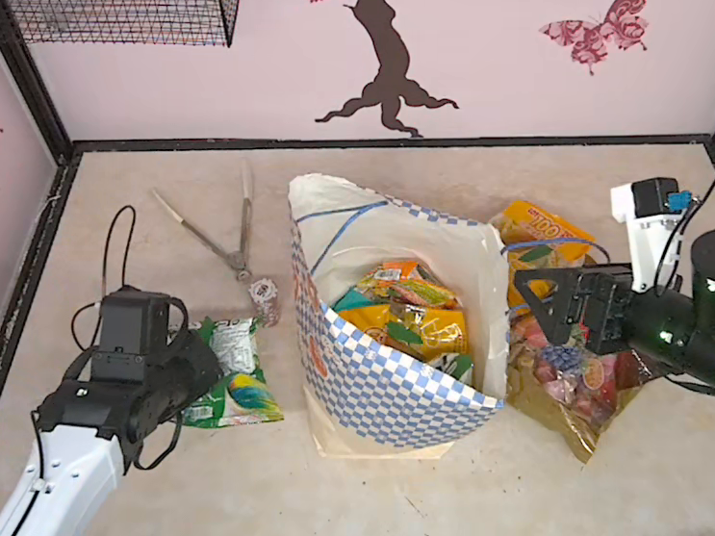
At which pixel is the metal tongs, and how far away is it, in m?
(242, 269), 1.057 m
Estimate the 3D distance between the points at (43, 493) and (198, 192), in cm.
71.9
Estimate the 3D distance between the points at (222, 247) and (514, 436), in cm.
51.4
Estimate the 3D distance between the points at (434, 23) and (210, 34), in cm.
38.6
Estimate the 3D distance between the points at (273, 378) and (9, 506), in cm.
48.0
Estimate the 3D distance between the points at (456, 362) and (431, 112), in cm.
55.2
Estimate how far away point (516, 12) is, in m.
1.09
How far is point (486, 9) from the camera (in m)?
1.09
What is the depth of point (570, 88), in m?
1.20
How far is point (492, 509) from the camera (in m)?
0.85
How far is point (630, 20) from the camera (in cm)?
111.6
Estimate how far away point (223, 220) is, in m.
1.12
